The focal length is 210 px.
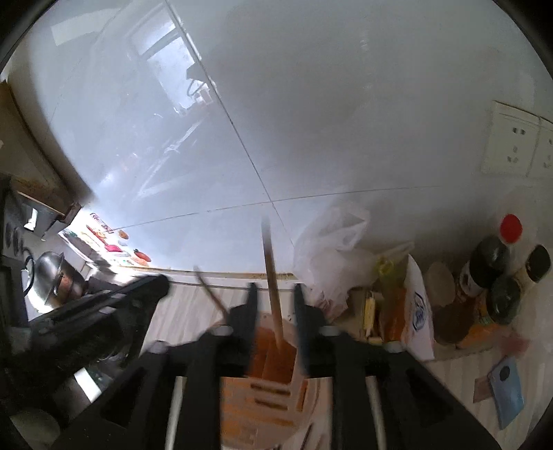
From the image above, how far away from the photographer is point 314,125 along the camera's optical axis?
0.556ft

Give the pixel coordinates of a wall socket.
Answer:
(515, 145)

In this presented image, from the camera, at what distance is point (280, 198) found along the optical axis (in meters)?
0.251

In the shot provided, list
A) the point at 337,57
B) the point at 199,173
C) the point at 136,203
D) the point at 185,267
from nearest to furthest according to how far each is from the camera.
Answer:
the point at 337,57 < the point at 199,173 < the point at 136,203 < the point at 185,267

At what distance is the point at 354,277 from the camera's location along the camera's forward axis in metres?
0.267

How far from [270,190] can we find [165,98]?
0.522 ft

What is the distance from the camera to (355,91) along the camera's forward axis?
0.441 ft

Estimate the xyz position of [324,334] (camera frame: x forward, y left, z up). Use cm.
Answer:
(7.6, -1.9, -3.9)

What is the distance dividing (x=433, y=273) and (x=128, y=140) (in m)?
0.459

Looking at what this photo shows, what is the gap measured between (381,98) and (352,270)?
208 mm

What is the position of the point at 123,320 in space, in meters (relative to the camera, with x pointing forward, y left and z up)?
(0.098, 0.093, -0.052)

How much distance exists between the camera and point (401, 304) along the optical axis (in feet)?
0.752

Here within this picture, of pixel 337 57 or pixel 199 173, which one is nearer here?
pixel 337 57

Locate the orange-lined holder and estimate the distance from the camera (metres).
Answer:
[273,384], 0.154 metres

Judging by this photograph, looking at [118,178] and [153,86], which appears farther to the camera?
[118,178]

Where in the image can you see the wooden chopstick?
(271, 277)

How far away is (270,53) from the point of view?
0.399 ft

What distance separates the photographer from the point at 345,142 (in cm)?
17.6

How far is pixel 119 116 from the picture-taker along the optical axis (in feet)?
0.580

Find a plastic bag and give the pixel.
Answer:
(332, 249)

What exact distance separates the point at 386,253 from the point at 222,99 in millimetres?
259
